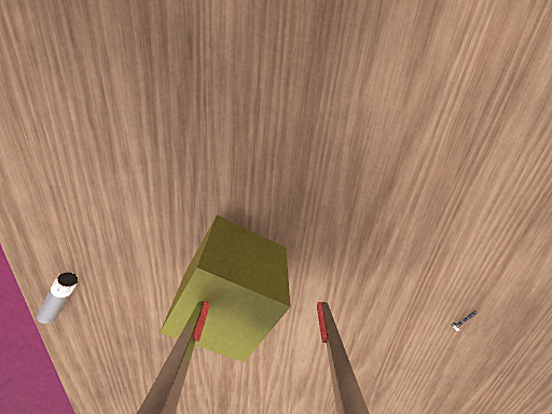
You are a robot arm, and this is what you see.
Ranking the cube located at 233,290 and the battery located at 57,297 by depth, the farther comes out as the battery.
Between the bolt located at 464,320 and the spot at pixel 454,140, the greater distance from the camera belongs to the bolt located at 464,320.
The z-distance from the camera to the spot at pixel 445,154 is 6.9 in.
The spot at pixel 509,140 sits 6.8 in from the camera.
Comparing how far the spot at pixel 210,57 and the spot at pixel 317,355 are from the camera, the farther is the spot at pixel 317,355.
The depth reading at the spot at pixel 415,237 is 8.0 in.
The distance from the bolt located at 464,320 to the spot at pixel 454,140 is 6.5 in.
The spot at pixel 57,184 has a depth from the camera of 7.1 in.
